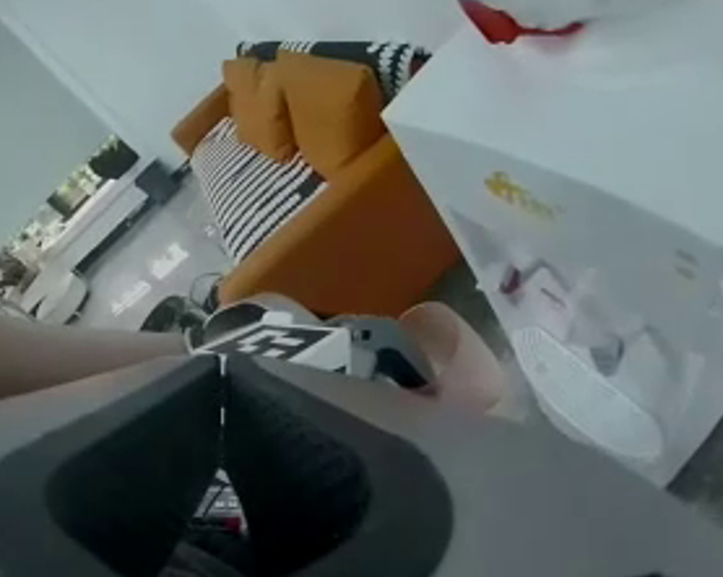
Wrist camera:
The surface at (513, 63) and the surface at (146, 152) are 2856 millimeters apart.
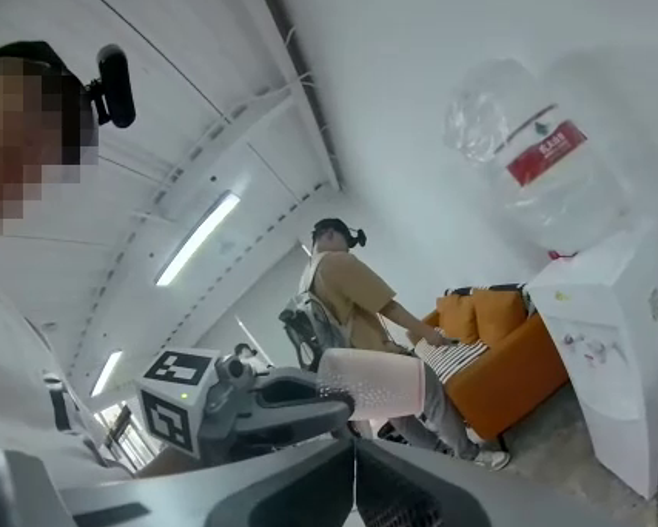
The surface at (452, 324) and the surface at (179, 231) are 2774 millimeters apart.
